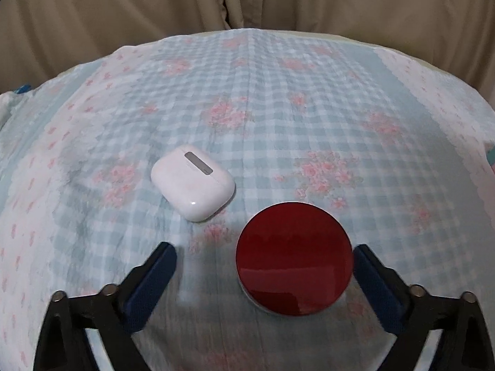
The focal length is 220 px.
How far away from the viewer does the red lid sit?
Options: 3.6 inches | 6.8 inches
3.6 inches

How far away from the viewer does the white earbud case sit?
Options: 5.2 inches | 3.6 inches
5.2 inches

What width must the gripper clear to close on the white earbud case?
Options: 0.8 inches | 1.7 inches
1.7 inches

